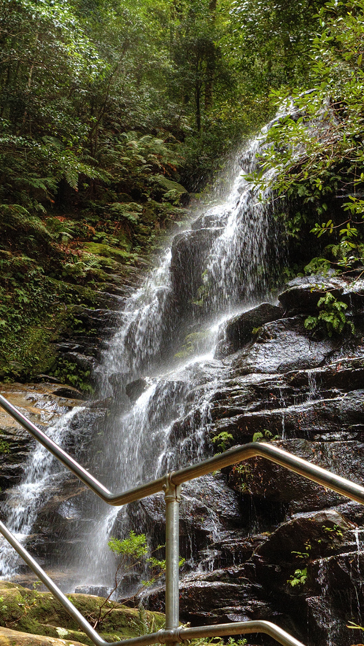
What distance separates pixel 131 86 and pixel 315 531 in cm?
1646

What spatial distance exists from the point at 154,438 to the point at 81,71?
9.76 m

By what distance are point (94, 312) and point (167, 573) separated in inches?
475

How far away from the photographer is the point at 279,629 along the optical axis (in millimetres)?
1083

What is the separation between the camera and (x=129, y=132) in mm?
18719

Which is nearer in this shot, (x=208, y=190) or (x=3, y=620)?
(x=3, y=620)

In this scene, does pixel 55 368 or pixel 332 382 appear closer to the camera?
pixel 332 382

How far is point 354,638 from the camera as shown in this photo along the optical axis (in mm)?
4016

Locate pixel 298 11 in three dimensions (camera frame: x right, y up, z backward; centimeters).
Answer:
(322, 865, -1330)

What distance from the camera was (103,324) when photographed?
12883mm

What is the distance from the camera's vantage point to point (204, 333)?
36.5 feet

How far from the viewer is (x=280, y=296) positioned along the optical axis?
28.1 feet

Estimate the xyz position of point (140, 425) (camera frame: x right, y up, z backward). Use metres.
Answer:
(-0.77, -1.87, -8.77)

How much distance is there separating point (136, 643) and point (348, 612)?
11.5 ft

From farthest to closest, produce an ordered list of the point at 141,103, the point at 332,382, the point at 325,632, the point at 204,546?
the point at 141,103, the point at 332,382, the point at 204,546, the point at 325,632

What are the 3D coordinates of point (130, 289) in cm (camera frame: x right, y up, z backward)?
(-150, 98, -1412)

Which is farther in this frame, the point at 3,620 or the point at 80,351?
the point at 80,351

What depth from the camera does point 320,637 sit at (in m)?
4.06

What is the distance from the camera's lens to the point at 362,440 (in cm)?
581

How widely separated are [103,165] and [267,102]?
246 inches

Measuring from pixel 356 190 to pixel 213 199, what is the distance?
7627 millimetres

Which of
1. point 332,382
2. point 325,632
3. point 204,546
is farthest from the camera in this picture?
point 332,382

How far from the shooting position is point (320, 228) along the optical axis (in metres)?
5.78
